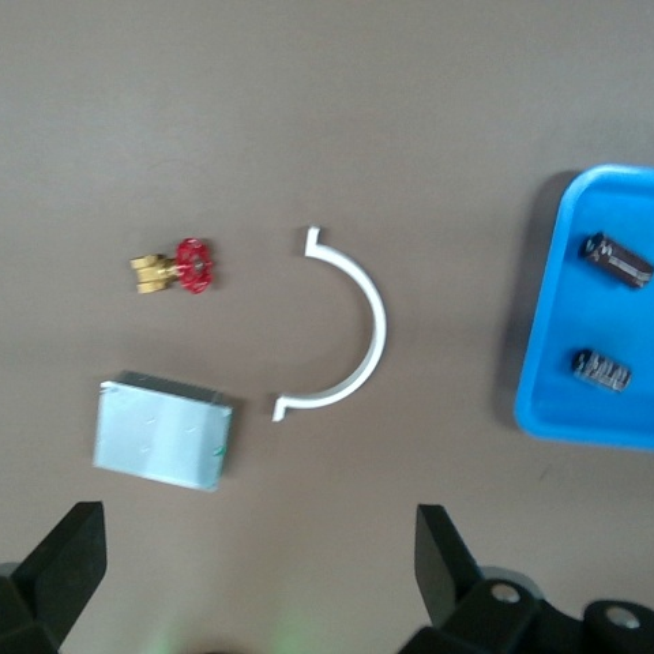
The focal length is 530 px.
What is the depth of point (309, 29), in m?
0.462
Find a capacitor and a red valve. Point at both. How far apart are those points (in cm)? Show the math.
Capacitor: pixel (593, 367), depth ≈ 50.6 cm
Red valve: pixel (194, 262), depth ≈ 48.7 cm
Gap across the image ≈ 39.4 cm
Depth gap = 50.6 - 48.7 = 1.9 cm
Total distance = √(gap across the image² + depth gap²) = √(39.4² + 1.9²) = 39.4 cm
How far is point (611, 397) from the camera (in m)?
0.545
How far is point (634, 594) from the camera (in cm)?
61.2
